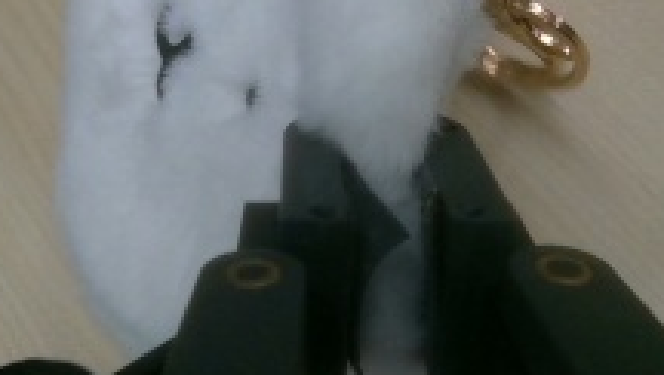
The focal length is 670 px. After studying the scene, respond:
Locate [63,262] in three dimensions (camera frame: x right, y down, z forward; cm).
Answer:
(-7.4, 2.1, 18.5)

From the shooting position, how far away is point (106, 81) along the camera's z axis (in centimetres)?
14.9

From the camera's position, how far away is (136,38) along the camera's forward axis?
0.468ft

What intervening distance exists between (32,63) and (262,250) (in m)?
0.150

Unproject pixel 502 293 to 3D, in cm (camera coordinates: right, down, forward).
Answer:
(1.8, 1.1, 7.4)

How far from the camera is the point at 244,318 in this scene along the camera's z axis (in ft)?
0.212

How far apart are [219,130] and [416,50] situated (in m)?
0.053

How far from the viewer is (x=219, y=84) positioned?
12.9 centimetres

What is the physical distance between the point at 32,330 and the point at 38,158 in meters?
0.048

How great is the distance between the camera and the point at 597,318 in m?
0.065

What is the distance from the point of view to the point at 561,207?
150mm

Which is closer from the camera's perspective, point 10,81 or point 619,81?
point 619,81

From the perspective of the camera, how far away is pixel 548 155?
0.151 meters

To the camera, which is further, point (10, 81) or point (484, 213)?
point (10, 81)

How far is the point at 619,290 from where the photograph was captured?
0.069 meters

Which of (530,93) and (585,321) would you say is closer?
(585,321)

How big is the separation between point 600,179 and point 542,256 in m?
0.082

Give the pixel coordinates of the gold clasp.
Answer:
[533, 35]
